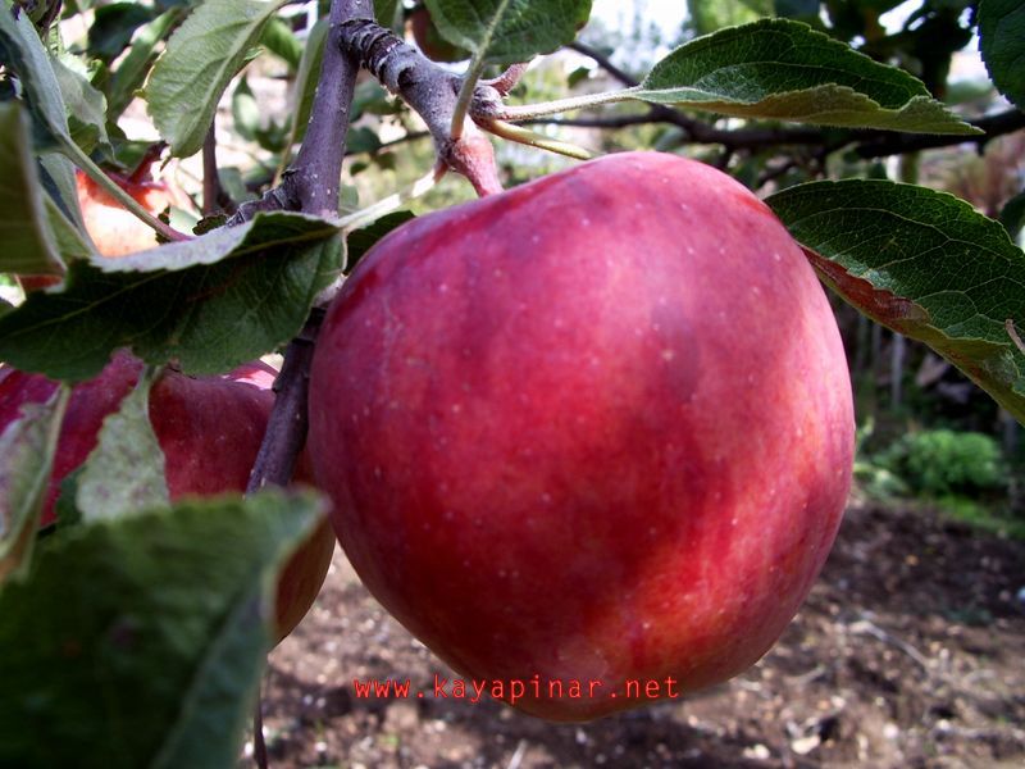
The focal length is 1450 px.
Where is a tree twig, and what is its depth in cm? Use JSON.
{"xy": [426, 99], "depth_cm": 22.3}
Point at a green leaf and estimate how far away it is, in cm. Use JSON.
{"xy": [795, 81], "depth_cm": 23.0}
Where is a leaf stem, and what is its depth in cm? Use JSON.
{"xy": [560, 105], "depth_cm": 23.1}
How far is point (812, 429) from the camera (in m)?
0.204
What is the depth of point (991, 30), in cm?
27.8
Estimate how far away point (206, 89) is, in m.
0.276
